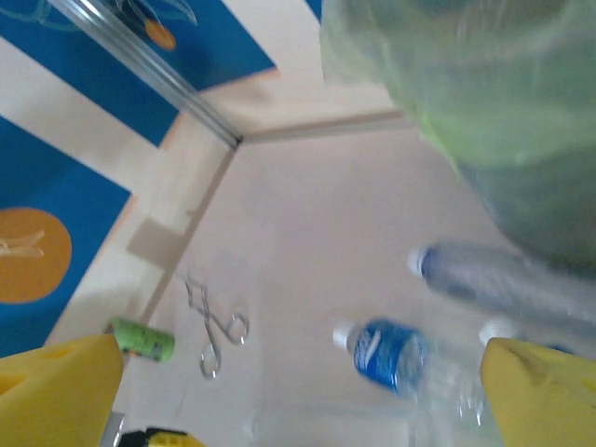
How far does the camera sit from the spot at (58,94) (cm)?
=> The camera is 62.4 centimeters from the spot at (58,94).
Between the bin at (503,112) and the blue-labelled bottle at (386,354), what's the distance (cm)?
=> Straight line: 24.1 centimeters.
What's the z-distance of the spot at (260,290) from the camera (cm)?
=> About 56.4 centimeters from the camera.
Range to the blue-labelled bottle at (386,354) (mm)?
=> Somewhere near 332 millimeters.
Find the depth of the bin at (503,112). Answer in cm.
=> Roughly 15.9 centimeters from the viewpoint.
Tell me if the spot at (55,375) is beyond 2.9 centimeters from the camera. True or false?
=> true
